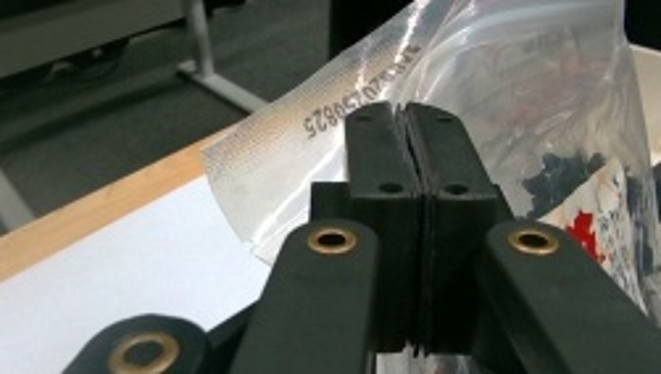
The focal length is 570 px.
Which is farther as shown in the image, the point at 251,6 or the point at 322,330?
the point at 251,6

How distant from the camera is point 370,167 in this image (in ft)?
0.313

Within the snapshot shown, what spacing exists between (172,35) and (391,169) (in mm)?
2512

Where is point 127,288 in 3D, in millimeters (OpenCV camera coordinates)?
(-145, 73, 420)

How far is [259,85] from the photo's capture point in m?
2.063

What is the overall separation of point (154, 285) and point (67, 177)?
1385 mm

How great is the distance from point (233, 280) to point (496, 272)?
36.4 cm

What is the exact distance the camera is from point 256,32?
2455 millimetres

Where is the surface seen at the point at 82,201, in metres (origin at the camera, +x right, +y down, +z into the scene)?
(-0.224, 0.013, 0.530)

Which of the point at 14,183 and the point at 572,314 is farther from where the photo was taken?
the point at 14,183

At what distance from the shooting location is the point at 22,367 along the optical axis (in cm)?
37.0

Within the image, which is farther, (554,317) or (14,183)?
(14,183)

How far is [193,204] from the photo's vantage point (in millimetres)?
494

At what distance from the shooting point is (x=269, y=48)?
2.321 meters

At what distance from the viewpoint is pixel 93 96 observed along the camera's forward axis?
2.033m

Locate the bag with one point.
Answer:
(538,61)

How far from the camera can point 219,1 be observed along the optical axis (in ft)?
8.416
